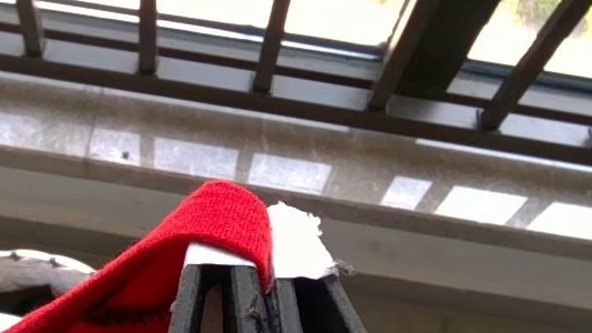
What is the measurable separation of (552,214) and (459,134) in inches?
5.86

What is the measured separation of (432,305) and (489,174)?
271mm

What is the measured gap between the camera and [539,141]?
0.855 metres

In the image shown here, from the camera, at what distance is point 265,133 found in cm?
86.3

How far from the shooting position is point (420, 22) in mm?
729

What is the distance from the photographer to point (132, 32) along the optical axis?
2.726 feet

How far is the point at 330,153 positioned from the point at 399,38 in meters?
0.172

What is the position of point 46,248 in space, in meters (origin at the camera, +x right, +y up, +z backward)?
(-0.369, -0.119, -1.017)

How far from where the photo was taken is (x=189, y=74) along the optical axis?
2.663ft

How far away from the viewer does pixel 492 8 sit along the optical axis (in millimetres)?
768

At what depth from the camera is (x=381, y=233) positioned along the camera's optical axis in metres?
0.930

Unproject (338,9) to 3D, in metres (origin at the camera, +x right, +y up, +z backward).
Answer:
(0.044, 0.174, -0.850)

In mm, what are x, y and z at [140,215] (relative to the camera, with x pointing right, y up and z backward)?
(-206, -64, -926)

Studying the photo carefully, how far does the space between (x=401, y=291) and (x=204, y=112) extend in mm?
406

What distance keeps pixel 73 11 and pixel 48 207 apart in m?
0.259

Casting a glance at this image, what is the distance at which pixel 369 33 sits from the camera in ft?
2.888

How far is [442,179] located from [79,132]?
0.430 meters

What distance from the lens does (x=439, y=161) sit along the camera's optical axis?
2.927 feet
